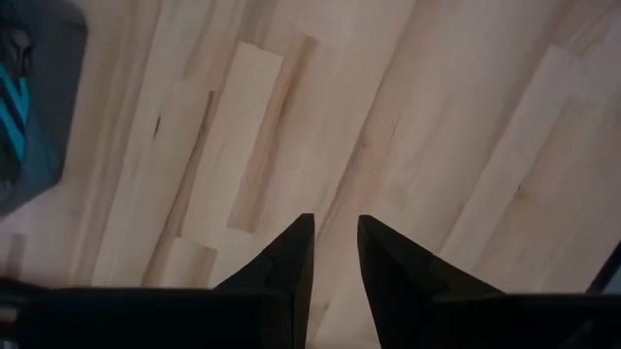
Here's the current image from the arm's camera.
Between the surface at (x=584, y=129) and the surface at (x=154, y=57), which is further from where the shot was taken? The surface at (x=584, y=129).
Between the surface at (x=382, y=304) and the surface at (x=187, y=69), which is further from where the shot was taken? The surface at (x=187, y=69).
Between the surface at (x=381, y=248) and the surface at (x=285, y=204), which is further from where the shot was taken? The surface at (x=285, y=204).
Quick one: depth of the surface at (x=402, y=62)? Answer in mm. Approximately 295 mm.
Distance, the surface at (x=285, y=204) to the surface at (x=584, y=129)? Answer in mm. Approximately 320 mm.
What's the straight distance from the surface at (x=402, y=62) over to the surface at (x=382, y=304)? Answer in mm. Approximately 264 mm.
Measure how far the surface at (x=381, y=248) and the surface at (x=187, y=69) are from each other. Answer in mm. Approximately 269 mm.
